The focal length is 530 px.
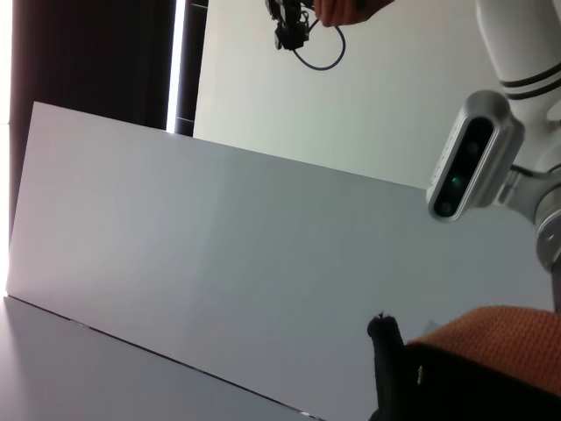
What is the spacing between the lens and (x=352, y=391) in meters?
0.773

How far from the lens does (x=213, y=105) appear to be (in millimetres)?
2141

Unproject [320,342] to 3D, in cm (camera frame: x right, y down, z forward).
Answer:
(6.8, 19.1, 78.7)

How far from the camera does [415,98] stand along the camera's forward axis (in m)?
1.794

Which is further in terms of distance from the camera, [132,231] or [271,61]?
[271,61]

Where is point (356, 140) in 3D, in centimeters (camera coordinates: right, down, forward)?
(29.0, -25.6, 189.1)

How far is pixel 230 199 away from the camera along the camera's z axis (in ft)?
2.726

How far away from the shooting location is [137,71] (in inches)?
108.83

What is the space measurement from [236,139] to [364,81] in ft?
1.766

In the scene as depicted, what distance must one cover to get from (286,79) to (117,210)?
47.19 inches

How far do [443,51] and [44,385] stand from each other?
152.2cm

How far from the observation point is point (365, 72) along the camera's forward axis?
6.066 feet

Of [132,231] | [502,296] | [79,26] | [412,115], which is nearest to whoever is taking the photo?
[502,296]

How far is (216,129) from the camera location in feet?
7.022

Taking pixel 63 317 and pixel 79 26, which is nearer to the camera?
pixel 63 317

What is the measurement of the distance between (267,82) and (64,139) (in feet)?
3.782

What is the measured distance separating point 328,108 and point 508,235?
1.296 meters

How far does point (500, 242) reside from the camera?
0.693 meters

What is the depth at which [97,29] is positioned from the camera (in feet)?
8.333

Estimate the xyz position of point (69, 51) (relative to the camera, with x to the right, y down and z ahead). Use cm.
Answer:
(-93.7, -74.1, 247.0)

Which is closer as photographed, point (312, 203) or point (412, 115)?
point (312, 203)

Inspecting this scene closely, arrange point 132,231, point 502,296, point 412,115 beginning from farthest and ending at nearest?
1. point 412,115
2. point 132,231
3. point 502,296

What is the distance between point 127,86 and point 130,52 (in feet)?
0.553
